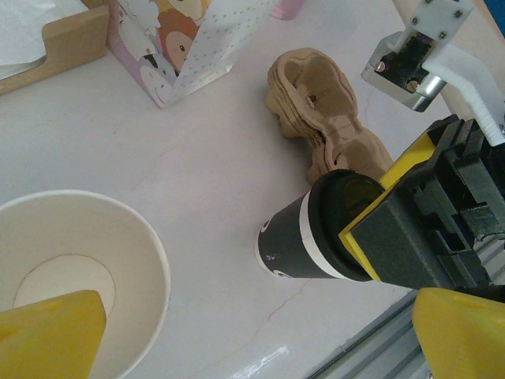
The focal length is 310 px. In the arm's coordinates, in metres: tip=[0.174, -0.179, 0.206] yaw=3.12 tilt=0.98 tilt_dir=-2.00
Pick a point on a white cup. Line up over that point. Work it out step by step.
White cup: at (69, 241)
Where the gripper would land: (137, 318)
Offset right in the image ≈ -0.058 m
Offset up in the image ≈ 0.043 m
Image right, in the arm's axes = (cos(yaw), sin(yaw)) = (cos(3.12), sin(3.12)) = (-1.000, 0.022)
Image up, in the arm's axes = (-sin(yaw), cos(yaw)) = (-0.022, -1.000)
Move = offset right × image right + offset up × image up = -0.058 × (-1.000, 0.022) + 0.043 × (-0.022, -1.000) = (0.057, -0.044) m
Goal = tip + move = (0.174, -0.179) + (0.057, -0.044) = (0.231, -0.223) m
Distance to move = √(0.057² + (-0.044)²) = 0.072 m
Lined up already (within 0.02 m)? 0.072 ≥ 0.02, so no
